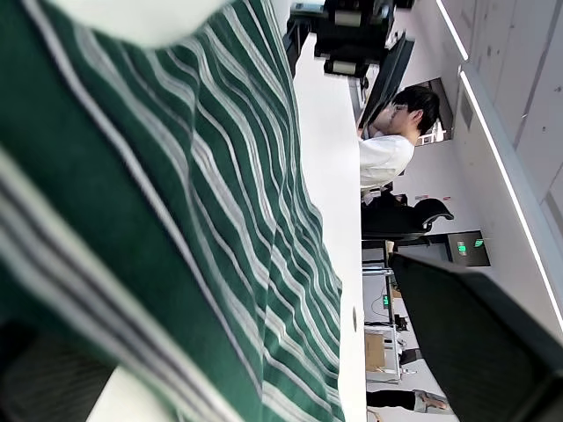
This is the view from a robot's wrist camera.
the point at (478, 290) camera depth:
6 cm
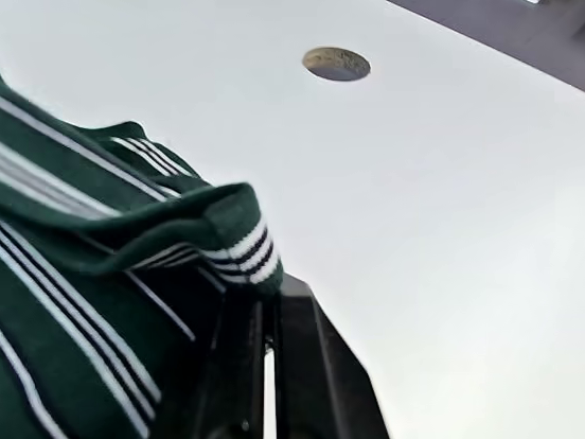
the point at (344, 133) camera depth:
25 cm
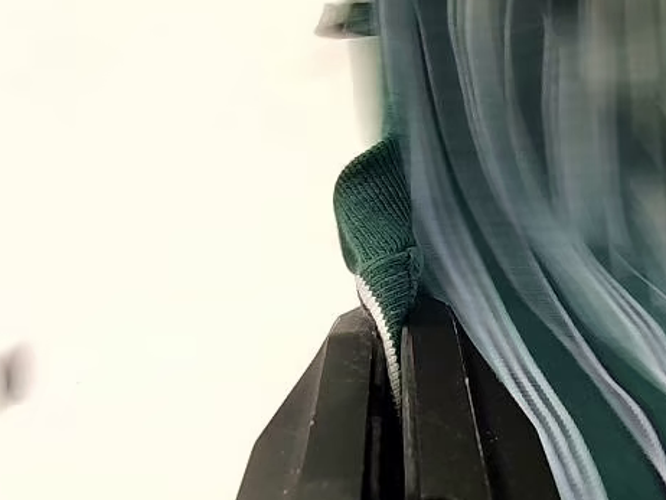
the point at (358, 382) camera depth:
6 cm
